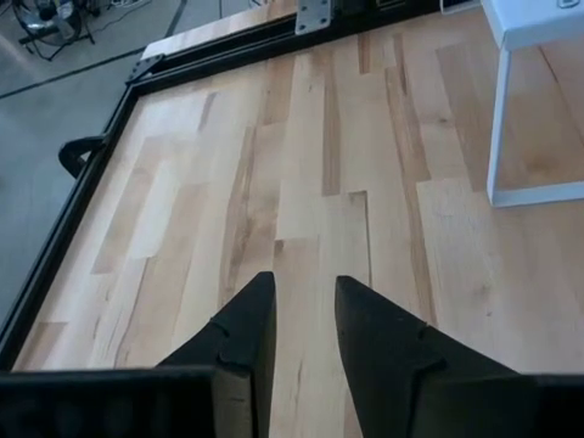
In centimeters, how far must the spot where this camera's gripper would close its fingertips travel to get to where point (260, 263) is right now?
25.6

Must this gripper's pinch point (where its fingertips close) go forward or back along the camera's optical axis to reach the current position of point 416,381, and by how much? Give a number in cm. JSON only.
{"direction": "back", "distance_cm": 4.9}

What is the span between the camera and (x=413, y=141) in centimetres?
39.3

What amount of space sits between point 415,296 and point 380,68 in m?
0.297

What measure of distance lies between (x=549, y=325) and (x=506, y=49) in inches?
6.86

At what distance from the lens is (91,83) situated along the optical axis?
2905 mm

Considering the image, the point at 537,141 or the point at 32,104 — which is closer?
the point at 537,141

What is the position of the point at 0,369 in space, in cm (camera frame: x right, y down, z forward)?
(-29.0, 14.9, 37.2)

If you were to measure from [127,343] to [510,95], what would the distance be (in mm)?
433

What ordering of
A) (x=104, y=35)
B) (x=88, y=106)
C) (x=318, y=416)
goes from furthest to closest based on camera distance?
(x=104, y=35) → (x=88, y=106) → (x=318, y=416)

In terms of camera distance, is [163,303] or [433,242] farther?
[163,303]

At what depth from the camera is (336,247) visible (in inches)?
13.69

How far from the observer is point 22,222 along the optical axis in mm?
2119

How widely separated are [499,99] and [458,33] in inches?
10.38

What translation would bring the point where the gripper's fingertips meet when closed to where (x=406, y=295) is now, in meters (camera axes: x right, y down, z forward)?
(0.082, 0.038, 0.193)

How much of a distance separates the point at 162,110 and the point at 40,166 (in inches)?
91.09

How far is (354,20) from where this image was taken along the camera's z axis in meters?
0.529

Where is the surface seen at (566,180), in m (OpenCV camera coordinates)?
(0.215, -0.030, 0.318)

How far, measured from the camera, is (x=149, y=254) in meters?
0.415

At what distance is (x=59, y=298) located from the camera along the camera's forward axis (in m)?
0.418

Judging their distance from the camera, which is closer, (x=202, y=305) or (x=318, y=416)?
(x=318, y=416)

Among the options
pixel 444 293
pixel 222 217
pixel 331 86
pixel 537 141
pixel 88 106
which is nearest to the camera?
pixel 444 293

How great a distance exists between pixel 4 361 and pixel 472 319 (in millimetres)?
433

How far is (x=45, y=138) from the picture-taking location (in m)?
2.623

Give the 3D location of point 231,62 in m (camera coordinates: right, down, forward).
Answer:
(-0.091, -0.234, 0.586)

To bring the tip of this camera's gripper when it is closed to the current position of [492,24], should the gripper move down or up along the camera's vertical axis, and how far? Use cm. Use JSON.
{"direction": "up", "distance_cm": 13.2}

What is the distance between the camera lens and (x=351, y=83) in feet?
1.570
